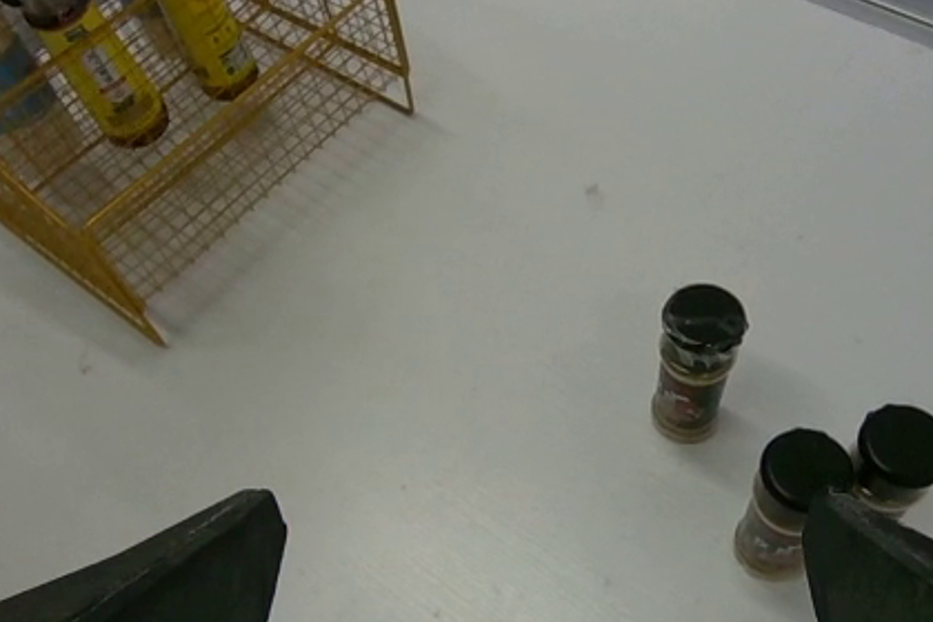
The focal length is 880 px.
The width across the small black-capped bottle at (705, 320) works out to 0.036m.
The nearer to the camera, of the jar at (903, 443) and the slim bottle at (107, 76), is the jar.
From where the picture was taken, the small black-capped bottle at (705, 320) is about 0.425m away.
